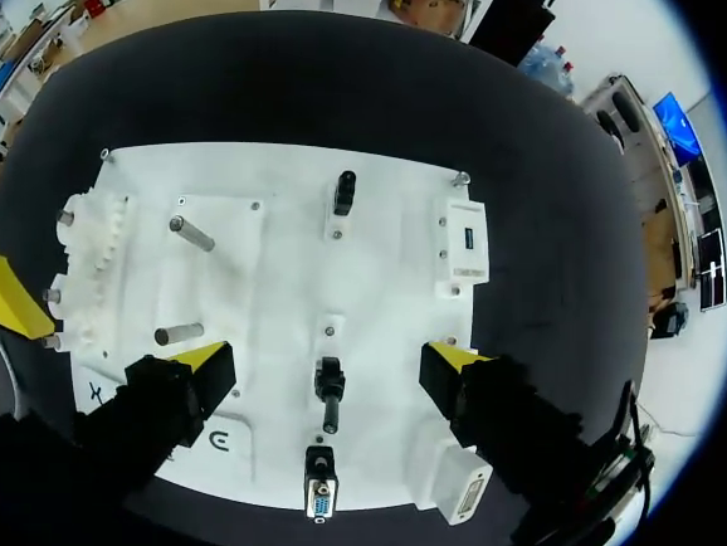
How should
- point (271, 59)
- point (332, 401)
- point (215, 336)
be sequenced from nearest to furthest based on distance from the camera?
point (332, 401), point (215, 336), point (271, 59)

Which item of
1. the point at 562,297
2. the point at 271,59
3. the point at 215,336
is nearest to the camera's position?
the point at 215,336

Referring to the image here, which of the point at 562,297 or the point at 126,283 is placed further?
the point at 562,297

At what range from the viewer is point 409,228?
157 mm

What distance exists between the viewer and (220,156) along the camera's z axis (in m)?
0.142

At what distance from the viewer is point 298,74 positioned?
0.168 m

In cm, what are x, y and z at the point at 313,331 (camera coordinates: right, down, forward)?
(-2.6, 3.2, 14.0)

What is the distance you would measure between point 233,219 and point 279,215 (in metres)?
0.027

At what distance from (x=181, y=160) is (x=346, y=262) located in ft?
0.431

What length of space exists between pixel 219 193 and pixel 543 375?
27.5 centimetres

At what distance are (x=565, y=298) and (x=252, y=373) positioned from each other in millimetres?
254

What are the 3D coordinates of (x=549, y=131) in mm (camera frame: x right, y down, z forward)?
(214, -151, 213)

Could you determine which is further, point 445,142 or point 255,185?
point 445,142

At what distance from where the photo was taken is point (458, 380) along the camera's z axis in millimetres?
83

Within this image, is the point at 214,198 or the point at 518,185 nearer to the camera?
the point at 214,198

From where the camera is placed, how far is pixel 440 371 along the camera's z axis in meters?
0.098

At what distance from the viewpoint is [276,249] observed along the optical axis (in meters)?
0.142

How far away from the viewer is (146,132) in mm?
138

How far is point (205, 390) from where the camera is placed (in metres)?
0.078

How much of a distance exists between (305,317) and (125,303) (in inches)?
4.76

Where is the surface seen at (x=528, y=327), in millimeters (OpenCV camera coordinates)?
(130, 45, 177)

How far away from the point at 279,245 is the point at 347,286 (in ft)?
0.144

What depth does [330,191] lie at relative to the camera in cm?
15.1
